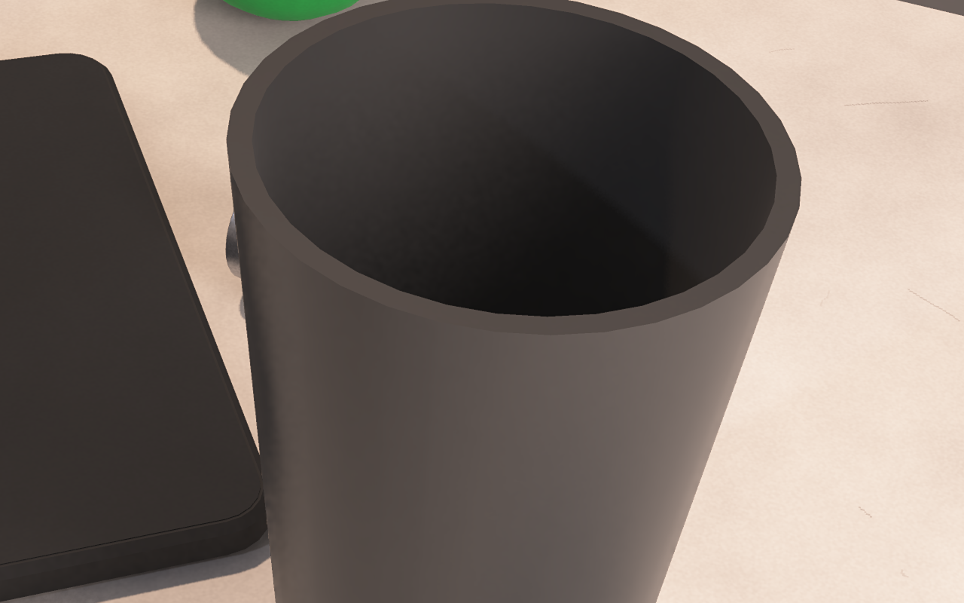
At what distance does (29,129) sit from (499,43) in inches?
6.78

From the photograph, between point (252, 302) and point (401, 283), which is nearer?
point (252, 302)

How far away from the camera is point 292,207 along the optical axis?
259mm

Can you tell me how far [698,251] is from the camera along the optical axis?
0.863 ft

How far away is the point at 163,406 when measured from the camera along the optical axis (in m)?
0.350

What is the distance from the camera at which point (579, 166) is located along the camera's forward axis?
0.273 m

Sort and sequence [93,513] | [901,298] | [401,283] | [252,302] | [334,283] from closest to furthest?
[334,283] < [252,302] < [401,283] < [93,513] < [901,298]

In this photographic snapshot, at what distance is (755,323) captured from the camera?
0.778 feet

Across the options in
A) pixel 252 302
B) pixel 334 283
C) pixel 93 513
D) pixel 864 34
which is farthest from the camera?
pixel 864 34

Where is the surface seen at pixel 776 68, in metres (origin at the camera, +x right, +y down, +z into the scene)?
(0.069, -0.055, 0.466)

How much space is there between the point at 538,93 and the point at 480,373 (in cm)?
6.4

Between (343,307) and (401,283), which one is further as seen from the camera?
(401,283)

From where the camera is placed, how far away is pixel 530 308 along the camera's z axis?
0.289 metres

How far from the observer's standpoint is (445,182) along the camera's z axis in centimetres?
27.6

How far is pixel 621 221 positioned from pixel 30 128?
0.580ft

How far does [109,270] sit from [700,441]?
167 mm

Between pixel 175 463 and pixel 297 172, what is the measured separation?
0.321 feet

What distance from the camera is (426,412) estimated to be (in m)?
0.223

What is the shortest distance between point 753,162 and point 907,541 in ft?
0.419

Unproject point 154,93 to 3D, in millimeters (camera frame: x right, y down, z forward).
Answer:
(-72, -46, 436)

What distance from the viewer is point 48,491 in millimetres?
332

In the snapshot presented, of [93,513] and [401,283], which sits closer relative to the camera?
[401,283]

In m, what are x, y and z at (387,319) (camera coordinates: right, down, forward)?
(-0.010, 0.002, 0.214)
